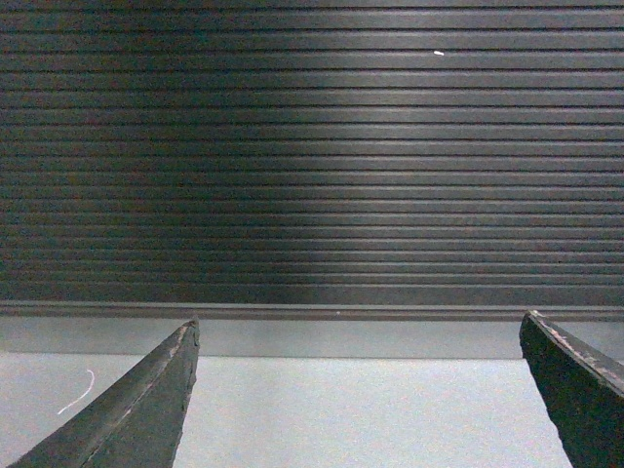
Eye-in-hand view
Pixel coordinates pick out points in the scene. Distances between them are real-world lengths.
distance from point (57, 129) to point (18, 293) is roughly 30.3 cm
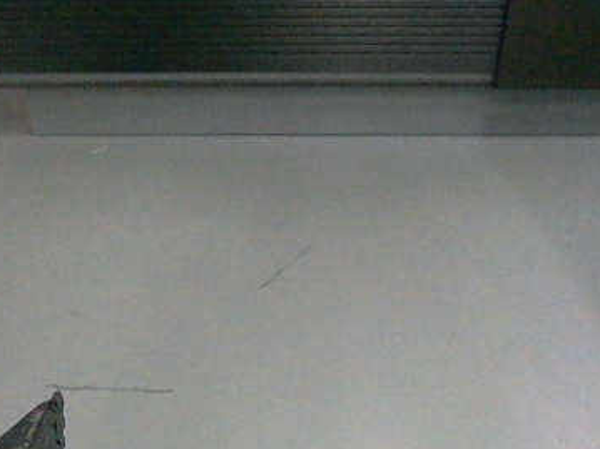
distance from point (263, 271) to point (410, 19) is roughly 82.6 cm
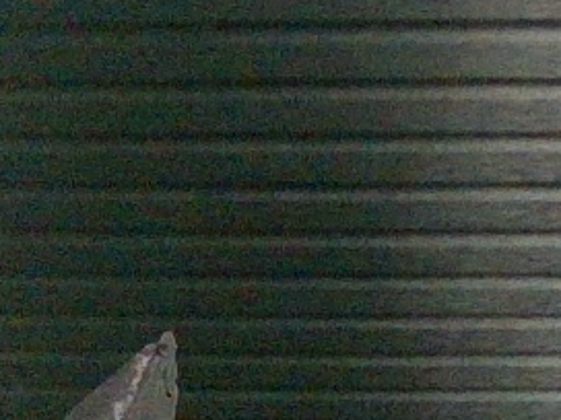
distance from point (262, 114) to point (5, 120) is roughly 10.0 cm
